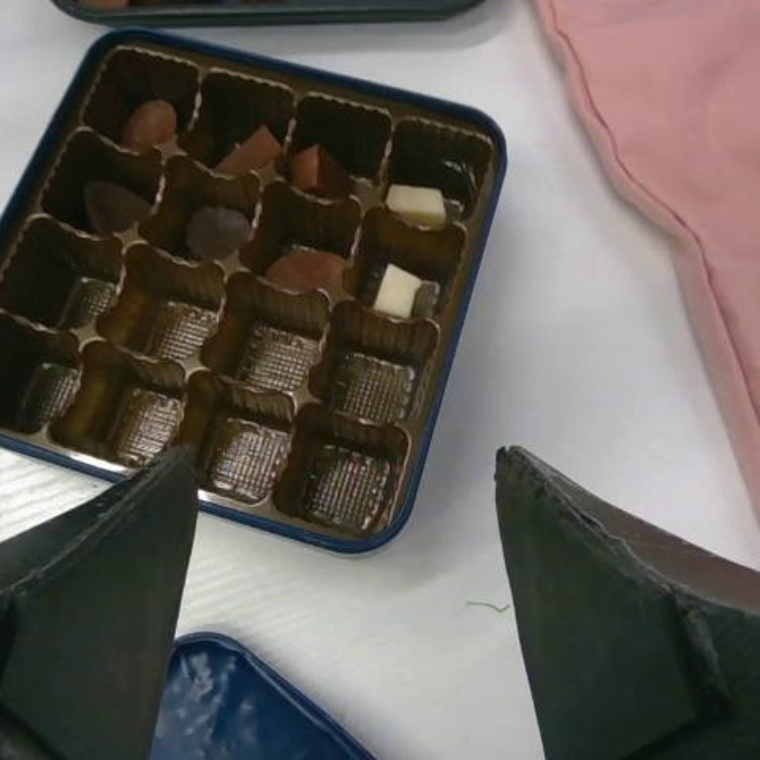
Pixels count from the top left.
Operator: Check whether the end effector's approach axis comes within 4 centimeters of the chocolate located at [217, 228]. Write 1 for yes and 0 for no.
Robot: 0
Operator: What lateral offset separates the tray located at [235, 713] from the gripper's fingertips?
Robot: Left 4.3 centimeters
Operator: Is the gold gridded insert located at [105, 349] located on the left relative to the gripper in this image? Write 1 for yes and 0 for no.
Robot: 1
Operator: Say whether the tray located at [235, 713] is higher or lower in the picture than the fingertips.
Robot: Lower
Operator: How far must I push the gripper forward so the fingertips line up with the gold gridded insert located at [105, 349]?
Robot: 9.4 centimeters
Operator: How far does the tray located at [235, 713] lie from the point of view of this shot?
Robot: 26.3 centimeters
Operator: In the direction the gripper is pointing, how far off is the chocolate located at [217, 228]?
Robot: 16.0 centimeters
